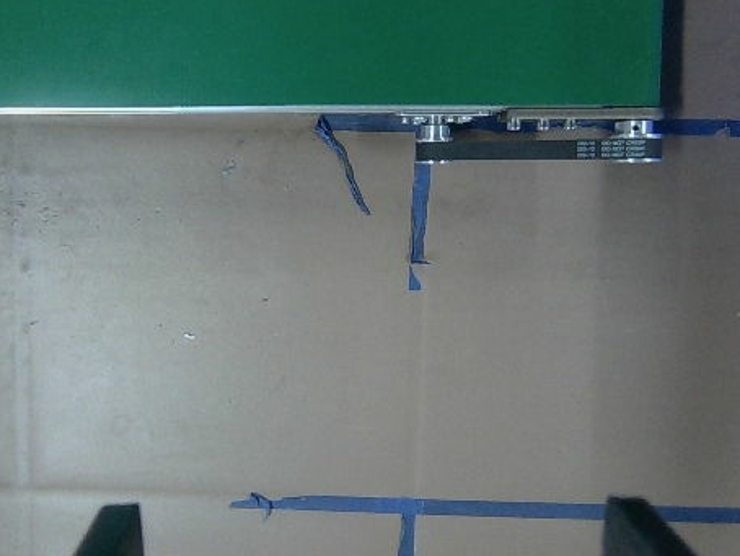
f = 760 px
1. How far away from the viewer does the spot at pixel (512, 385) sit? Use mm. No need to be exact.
I'd estimate 480 millimetres.
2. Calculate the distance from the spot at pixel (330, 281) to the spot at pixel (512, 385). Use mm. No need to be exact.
roughly 130 millimetres
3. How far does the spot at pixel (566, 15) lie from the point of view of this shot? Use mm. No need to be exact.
About 383 millimetres.
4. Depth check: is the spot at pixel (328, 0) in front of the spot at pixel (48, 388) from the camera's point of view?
yes
